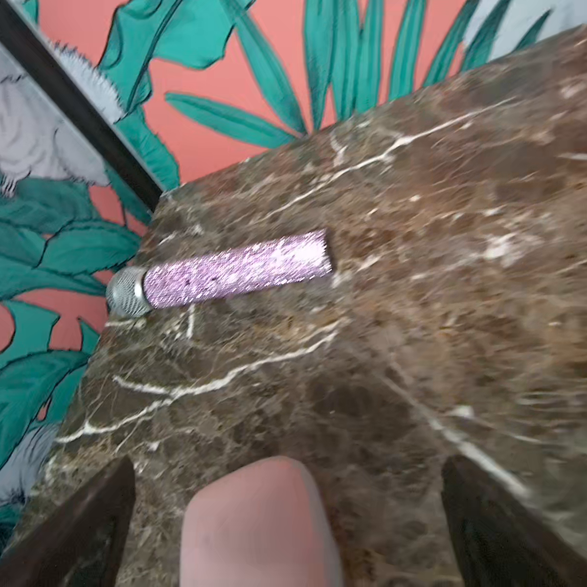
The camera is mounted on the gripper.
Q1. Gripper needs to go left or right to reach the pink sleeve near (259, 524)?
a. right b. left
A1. b

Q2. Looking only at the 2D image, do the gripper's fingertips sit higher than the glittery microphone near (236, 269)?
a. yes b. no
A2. b

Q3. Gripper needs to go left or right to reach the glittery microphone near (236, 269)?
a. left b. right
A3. a

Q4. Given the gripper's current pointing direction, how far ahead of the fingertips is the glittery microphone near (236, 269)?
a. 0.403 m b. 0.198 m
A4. b

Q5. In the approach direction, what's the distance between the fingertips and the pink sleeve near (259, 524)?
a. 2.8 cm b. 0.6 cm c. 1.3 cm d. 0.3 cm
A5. a

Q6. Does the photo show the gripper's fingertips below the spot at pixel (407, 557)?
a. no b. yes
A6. a

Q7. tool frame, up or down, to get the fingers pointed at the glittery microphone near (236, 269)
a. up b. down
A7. b

